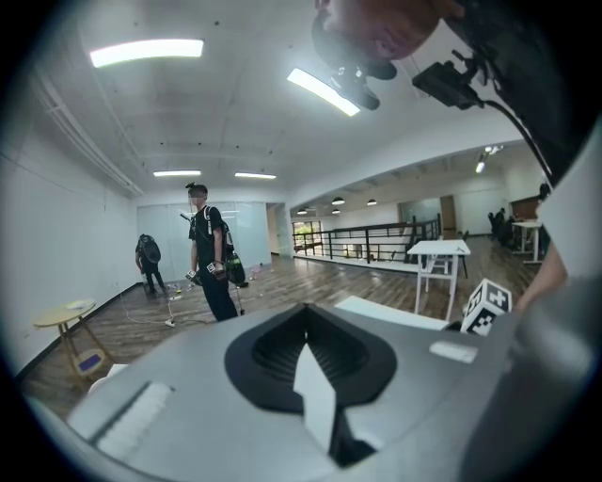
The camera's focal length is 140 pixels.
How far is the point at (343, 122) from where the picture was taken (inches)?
103.6 in
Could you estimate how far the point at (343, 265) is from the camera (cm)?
342.6 cm
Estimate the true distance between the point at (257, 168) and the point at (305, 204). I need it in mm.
2015 mm
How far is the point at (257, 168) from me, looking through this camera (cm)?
428.7 cm
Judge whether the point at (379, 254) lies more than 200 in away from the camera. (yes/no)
no
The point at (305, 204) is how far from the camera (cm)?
491.9 cm
